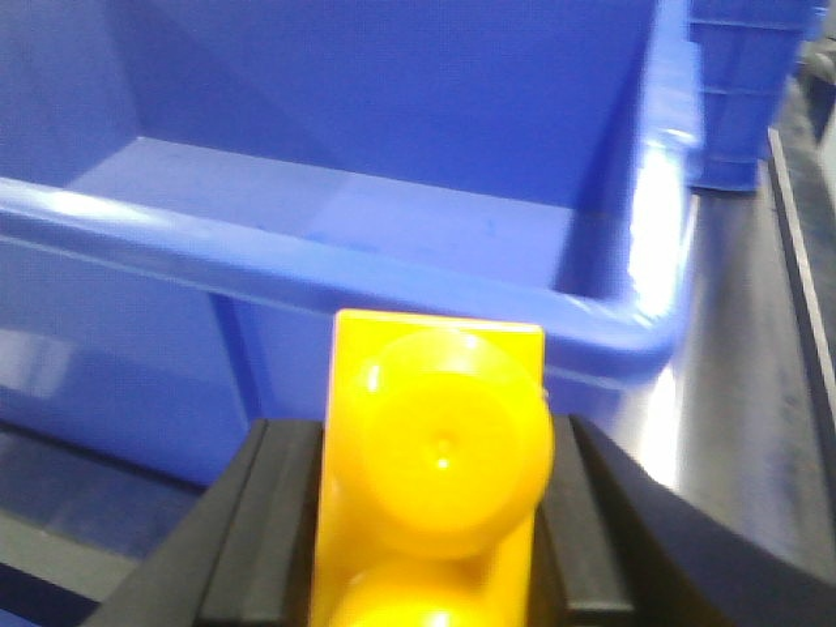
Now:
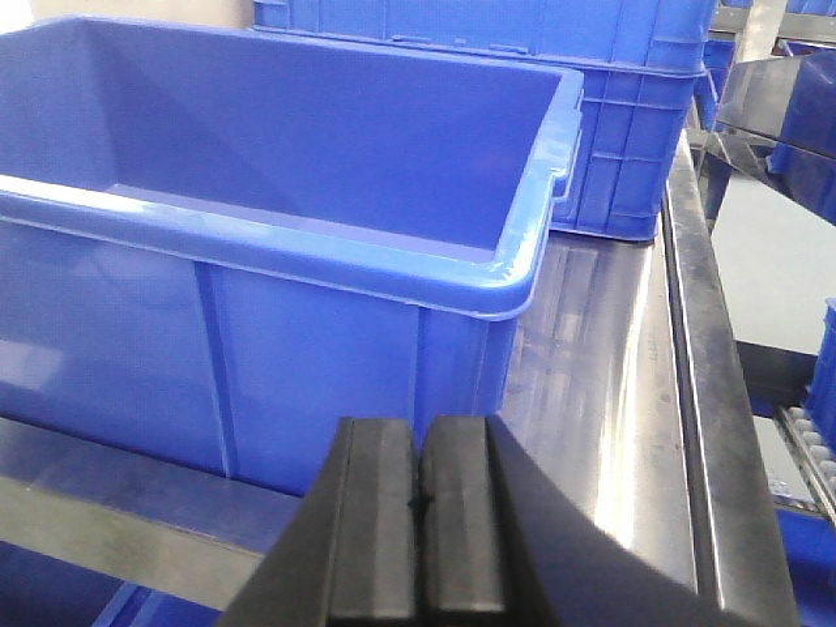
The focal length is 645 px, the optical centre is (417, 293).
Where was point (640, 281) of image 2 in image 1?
[747, 243]
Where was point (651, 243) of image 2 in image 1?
[757, 194]
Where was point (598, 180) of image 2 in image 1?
hidden
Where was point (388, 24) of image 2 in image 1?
out of view
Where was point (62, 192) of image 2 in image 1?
[32, 200]
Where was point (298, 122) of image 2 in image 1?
[337, 61]
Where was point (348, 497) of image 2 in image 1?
on the gripper
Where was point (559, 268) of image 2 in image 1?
hidden
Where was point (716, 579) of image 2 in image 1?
out of view
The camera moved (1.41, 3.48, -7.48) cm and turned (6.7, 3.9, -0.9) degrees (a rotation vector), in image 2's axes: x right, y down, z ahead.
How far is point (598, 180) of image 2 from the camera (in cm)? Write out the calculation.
Match in image 1: hidden, so can't triangulate
Estimated depth ≈ 61.8 cm
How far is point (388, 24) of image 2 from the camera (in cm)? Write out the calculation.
Match in image 1: out of view, so can't triangulate
Estimated depth ≈ 58.8 cm
